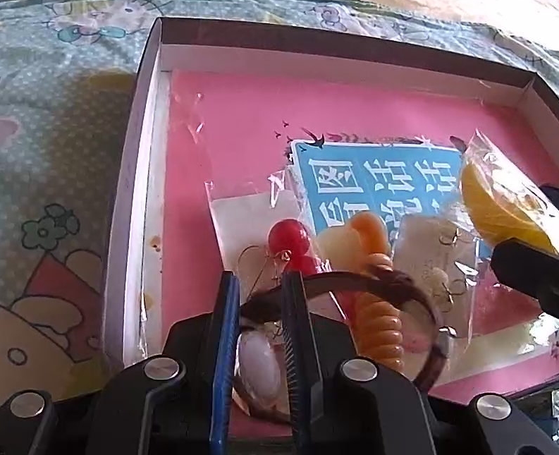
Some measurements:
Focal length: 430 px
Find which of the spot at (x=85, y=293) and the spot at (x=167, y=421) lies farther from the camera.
The spot at (x=85, y=293).

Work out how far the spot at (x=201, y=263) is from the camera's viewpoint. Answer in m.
0.181 m.

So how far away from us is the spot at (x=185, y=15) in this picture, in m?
0.308 m.

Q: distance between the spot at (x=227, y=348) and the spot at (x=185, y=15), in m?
0.297 m.

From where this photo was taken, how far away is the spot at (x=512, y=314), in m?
0.194 m.

